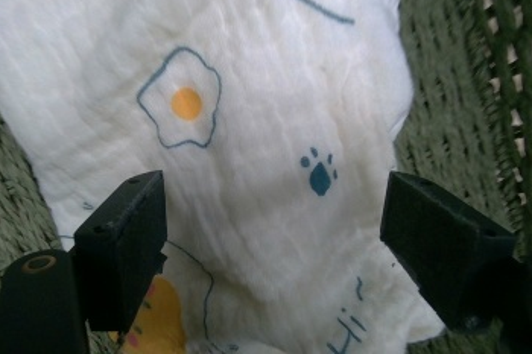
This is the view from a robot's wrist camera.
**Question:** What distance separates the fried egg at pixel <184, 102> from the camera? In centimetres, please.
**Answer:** 9.8 cm

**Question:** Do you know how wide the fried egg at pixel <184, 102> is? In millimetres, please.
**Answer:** 24 mm

